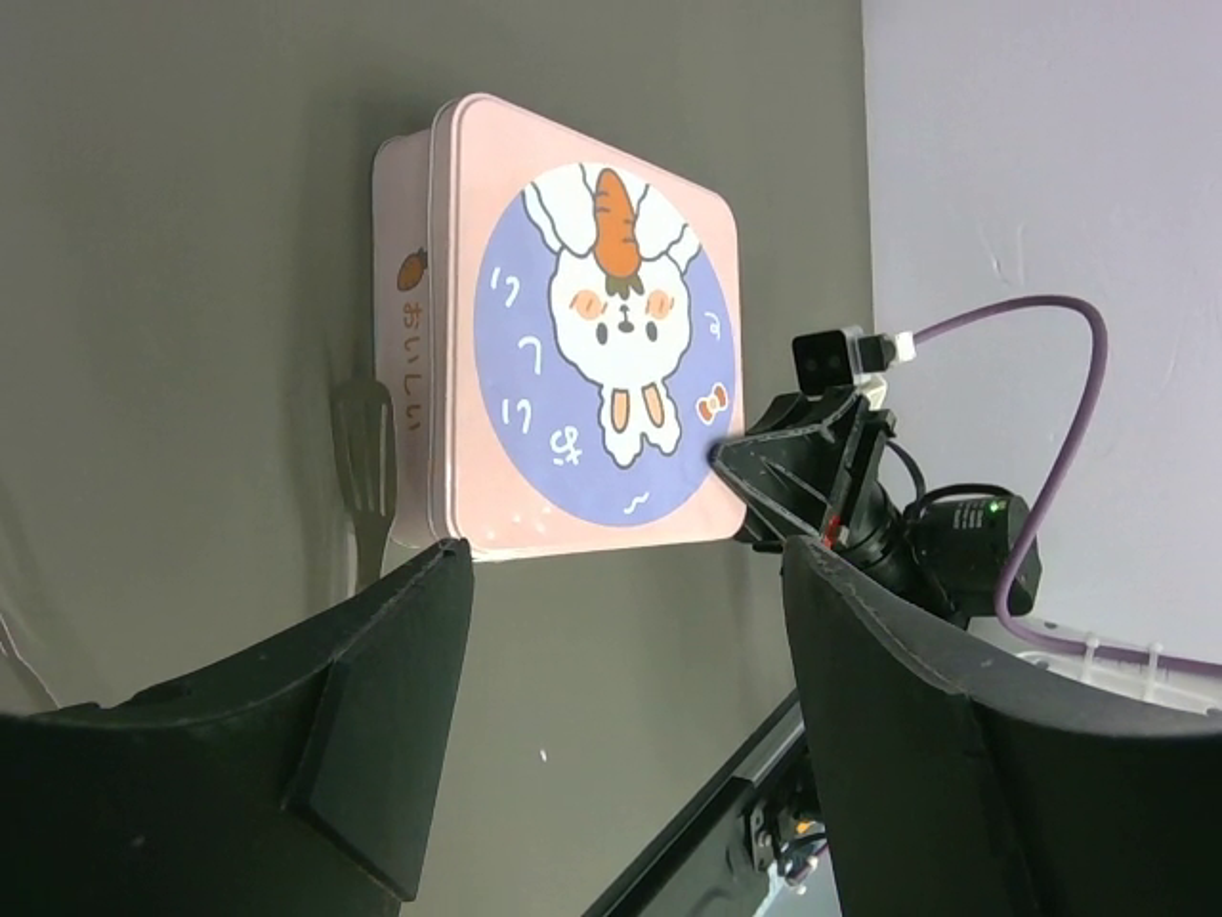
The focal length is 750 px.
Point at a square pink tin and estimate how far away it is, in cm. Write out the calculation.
Location: (558, 276)
Edge pixels: (551, 122), (564, 552)
Size in the image = √((564 − 551)² + (552 − 122)²) = 430 px
Actual size ≈ 18.4 cm
Distance = focal length × actual size ÷ size in the image = 750 × 18.4 ÷ 430 = 32.1 cm
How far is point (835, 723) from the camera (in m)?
0.111
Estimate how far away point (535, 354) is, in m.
0.314
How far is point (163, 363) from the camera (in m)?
0.253
